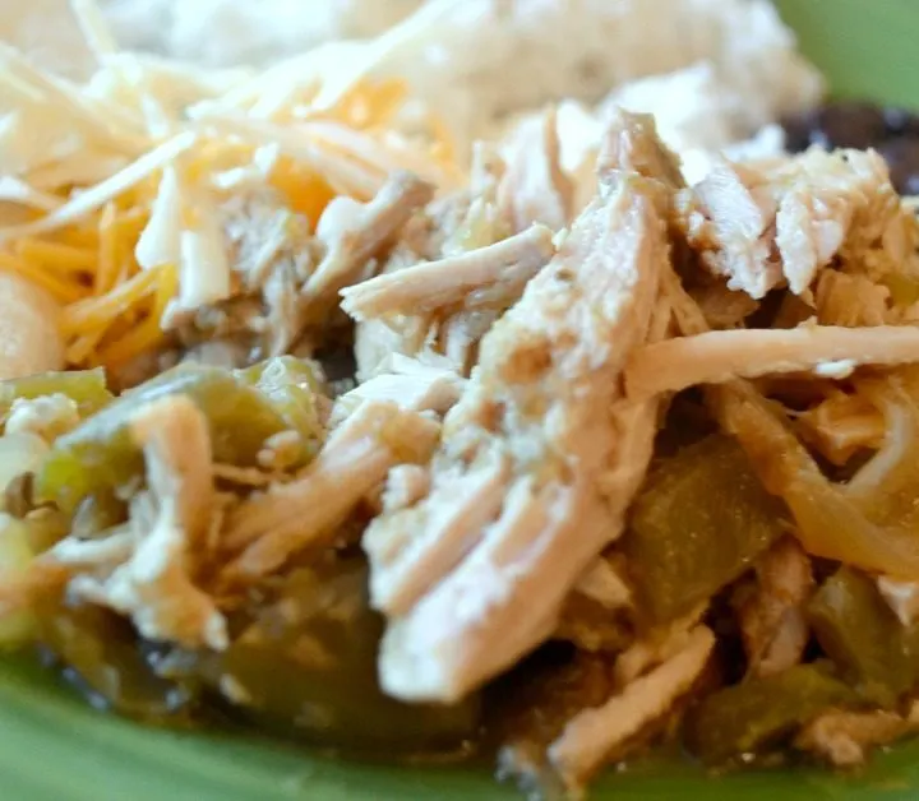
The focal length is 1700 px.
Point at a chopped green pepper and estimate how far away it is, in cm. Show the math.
Location: (328, 671)
Edge pixels: (252, 625), (456, 748)
Size in pixels = sqrt((456 - 252)^2 + (748 - 625)^2) = 238 px
Actual size: about 2.1 cm
Depth = focal length * actual size / size in pixels = 1700 * 2.1 / 238 = 15.0 cm
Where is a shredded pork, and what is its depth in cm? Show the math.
Location: (517, 462)
Edge pixels: (418, 695), (651, 183)
Size in pixels = sqrt((651 - 418)^2 + (695 - 183)^2) = 563 px
Actual size: about 5.0 cm
Depth = focal length * actual size / size in pixels = 1700 * 5.0 / 563 = 15.1 cm
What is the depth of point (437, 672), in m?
0.14
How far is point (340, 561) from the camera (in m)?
0.15
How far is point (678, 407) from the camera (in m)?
0.17
